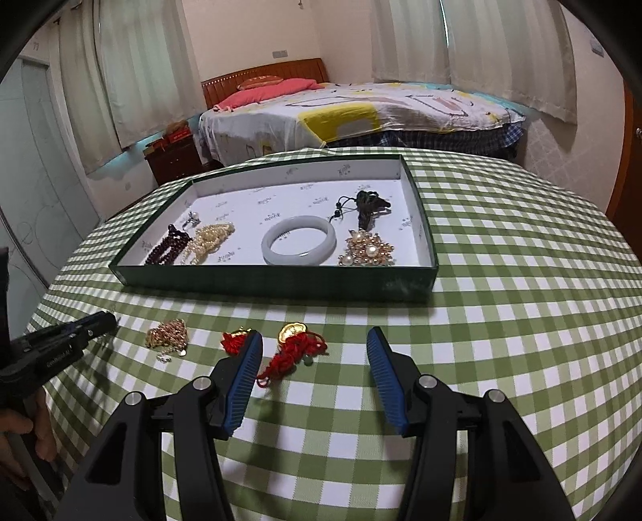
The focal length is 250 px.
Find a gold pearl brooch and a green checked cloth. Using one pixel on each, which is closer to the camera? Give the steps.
Gold pearl brooch: at (366, 248), depth: about 18.7 cm
Green checked cloth: at (498, 301), depth: about 14.8 cm
Compare the depths: 14.8 < 18.7
Closer to the camera: green checked cloth
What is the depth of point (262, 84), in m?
1.658
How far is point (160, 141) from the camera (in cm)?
158.7
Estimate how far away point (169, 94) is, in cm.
151.7
